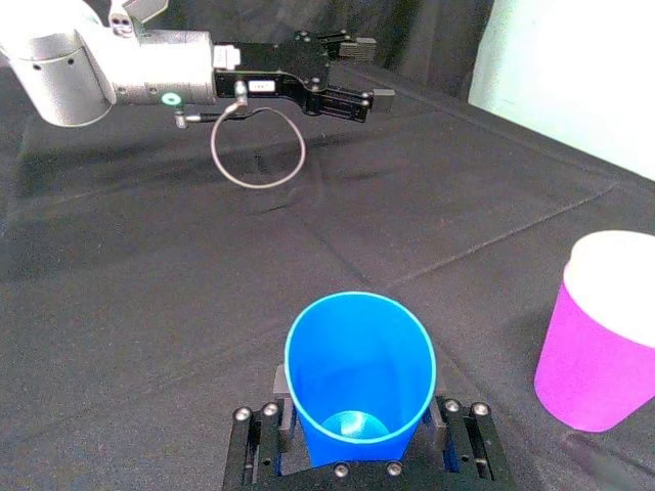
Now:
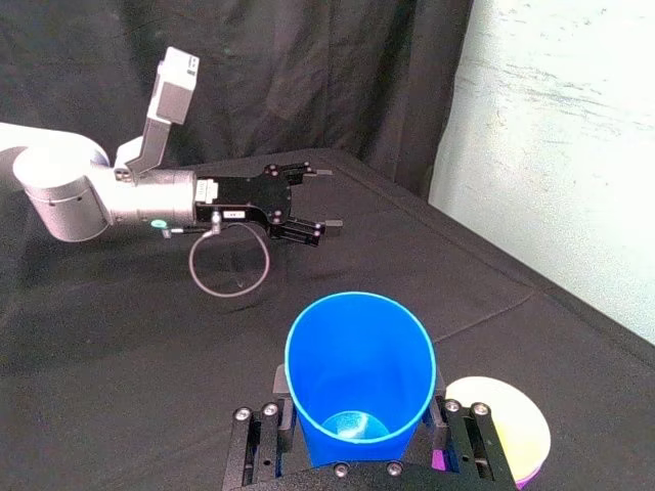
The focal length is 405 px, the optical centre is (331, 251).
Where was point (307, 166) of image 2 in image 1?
[344, 34]
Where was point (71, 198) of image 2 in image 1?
[60, 60]
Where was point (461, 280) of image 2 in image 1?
[526, 175]
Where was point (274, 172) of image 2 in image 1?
[306, 38]
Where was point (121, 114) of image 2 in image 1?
hidden
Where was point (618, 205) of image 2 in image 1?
out of view
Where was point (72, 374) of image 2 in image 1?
[83, 278]
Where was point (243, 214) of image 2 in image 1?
[272, 85]
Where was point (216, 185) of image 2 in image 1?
[237, 51]
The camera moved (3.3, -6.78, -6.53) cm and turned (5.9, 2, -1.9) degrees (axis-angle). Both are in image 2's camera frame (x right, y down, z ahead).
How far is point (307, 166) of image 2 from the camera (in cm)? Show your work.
In image 1: (344, 34)
Lens distortion: small
Corrected for the turn = (344, 34) rotated by (-5.9, -2, 1.9) degrees = (336, 85)
Parallax in y = 85 - 166 = -81 px
Pixels from centre = 85 - 251 = -166 px
Depth = (focal length × move down - pixels from centre × move ahead) / parallax = (405 × (-6.78) - (-166) × (-6.53)) / (-81) = (-2745.9 - 1083.98) / (-81) = -3829.88 / (-81) = 47.3 cm
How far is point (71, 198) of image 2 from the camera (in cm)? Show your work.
In image 1: (60, 60)
Lens distortion: small
Corrected for the turn = (60, 60) rotated by (-5.9, -2, 1.9) degrees = (57, 96)
Parallax in y = 96 - 198 = -102 px
Pixels from centre = 96 - 251 = -155 px
Depth = (focal length × move down - pixels from centre × move ahead) / parallax = (405 × (-6.78) - (-155) × (-6.53)) / (-102) = (-2745.9 - 1012.15) / (-102) = -3758.05 / (-102) = 36.8 cm
